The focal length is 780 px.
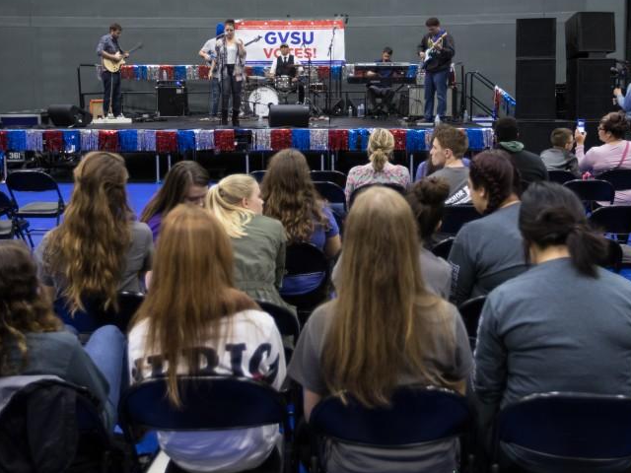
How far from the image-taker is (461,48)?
16.5m

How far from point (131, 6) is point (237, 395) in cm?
1613

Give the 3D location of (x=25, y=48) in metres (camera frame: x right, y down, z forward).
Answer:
(-6.14, -3.99, 16.98)

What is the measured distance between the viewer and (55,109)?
12498 millimetres

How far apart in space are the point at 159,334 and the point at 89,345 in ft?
2.59

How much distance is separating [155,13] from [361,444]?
16214 millimetres

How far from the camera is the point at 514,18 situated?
16125mm

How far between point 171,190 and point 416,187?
1.32 metres

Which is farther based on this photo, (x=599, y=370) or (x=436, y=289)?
(x=436, y=289)

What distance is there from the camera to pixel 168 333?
222 cm

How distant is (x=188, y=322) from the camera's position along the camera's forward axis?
221 cm

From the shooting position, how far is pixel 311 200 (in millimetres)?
4090

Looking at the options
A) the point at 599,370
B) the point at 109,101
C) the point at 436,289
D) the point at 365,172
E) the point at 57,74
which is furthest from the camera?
the point at 57,74

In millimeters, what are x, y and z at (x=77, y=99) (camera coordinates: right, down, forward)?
(-5144, -2989, 17285)

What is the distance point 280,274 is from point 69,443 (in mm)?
1563

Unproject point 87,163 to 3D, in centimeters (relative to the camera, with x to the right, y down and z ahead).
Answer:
(-98, -32, 344)

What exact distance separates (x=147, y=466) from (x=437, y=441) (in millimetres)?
994

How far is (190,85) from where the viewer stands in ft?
55.5

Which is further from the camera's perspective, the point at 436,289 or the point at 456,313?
the point at 436,289

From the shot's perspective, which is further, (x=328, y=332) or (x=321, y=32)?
(x=321, y=32)

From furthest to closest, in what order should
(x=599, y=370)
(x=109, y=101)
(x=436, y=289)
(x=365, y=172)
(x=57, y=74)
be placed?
(x=57, y=74), (x=109, y=101), (x=365, y=172), (x=436, y=289), (x=599, y=370)

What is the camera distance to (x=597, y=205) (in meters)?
6.34

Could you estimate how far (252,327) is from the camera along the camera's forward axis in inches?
89.7
